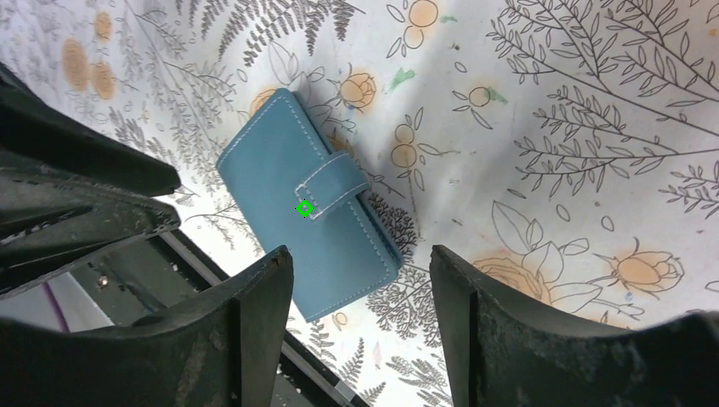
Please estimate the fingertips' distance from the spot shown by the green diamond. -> 0.048 m
